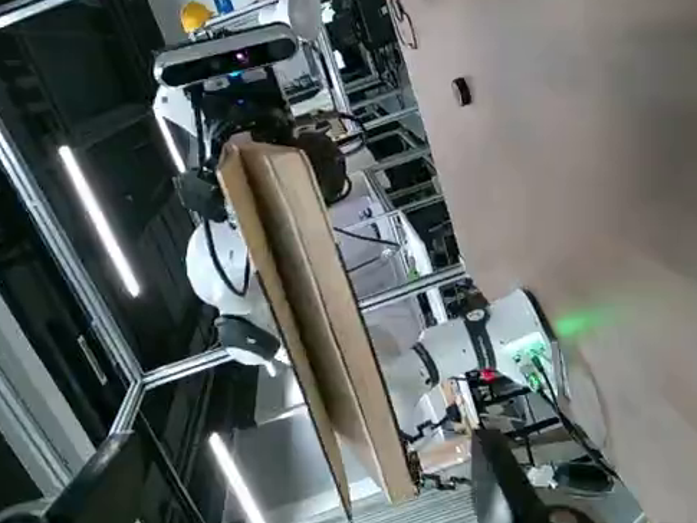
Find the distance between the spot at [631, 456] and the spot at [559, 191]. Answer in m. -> 0.447 m
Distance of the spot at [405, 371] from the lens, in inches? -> 42.6 in
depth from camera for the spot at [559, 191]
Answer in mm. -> 803 mm
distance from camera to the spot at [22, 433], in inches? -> 48.8 in
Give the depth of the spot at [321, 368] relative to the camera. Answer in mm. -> 320 mm
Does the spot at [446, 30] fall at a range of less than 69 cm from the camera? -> no
